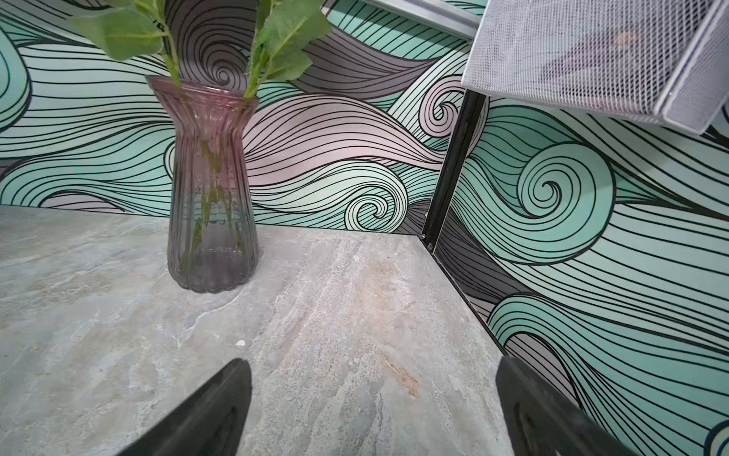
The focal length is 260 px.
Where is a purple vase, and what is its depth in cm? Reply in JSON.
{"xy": [211, 241], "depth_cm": 29.7}
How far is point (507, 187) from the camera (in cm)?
41.1
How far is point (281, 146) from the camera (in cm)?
48.1
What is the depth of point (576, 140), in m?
0.309
